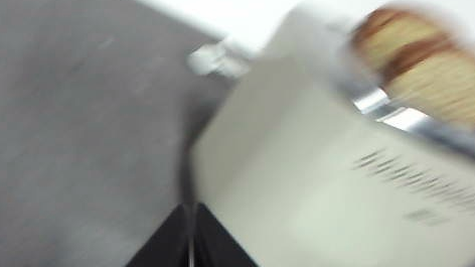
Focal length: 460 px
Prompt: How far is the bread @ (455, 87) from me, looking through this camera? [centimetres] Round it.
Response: 33 cm

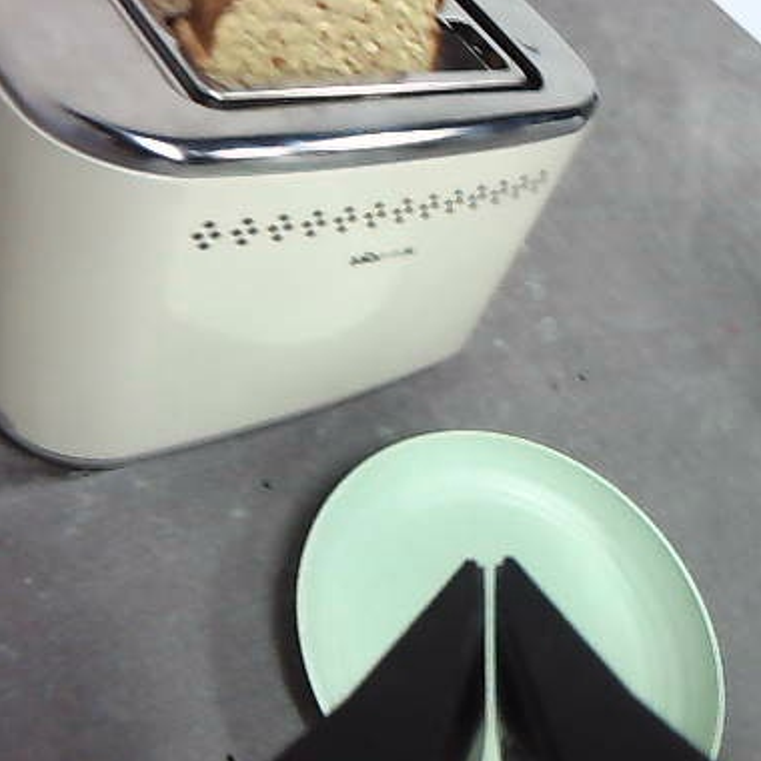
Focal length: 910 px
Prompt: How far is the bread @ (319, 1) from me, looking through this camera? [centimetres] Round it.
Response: 31 cm

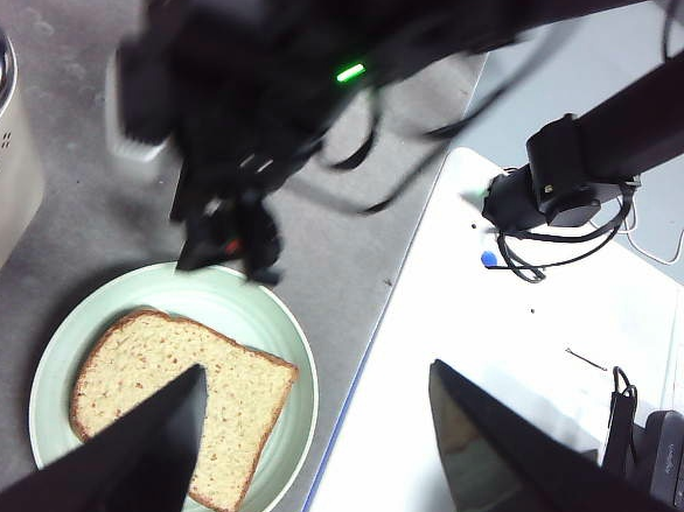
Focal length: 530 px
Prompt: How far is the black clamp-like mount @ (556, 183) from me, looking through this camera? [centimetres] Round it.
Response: 45 cm

